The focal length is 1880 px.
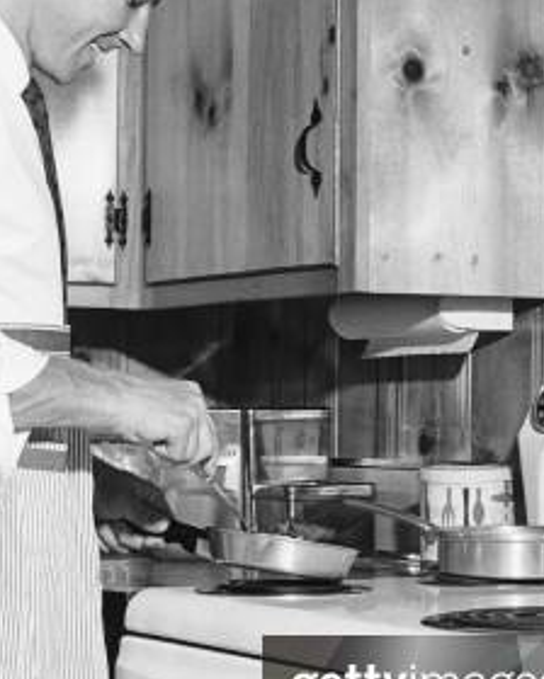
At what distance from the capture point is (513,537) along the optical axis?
2.18 m

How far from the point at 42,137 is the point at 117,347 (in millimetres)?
1504

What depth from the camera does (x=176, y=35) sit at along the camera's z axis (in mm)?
2985

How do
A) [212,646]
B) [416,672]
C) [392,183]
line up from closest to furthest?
[416,672], [212,646], [392,183]

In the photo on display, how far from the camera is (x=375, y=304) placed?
8.88 feet

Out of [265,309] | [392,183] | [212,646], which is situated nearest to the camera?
[212,646]

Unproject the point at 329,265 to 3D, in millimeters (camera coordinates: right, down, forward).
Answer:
(78, -101, 2592)

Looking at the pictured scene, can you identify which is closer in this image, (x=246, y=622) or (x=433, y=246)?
(x=246, y=622)

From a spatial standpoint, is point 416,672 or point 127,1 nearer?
point 416,672

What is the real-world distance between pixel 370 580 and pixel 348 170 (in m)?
0.57

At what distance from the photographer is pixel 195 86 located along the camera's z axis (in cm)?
294

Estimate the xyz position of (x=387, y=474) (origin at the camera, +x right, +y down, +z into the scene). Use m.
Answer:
(0.17, 0.20, 2.77)

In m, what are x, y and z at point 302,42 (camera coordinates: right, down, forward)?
(0.04, -0.41, 2.66)

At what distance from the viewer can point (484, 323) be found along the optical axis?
2635 millimetres

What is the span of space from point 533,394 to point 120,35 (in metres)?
0.87

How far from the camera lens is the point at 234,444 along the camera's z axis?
2.87 metres

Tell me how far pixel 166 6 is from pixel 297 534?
884mm

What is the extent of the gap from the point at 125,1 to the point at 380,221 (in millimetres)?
613

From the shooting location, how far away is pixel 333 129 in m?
2.57

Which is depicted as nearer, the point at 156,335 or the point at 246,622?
the point at 246,622

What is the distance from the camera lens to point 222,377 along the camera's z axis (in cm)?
333

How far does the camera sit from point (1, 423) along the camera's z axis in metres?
1.74

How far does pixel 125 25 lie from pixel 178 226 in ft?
3.11
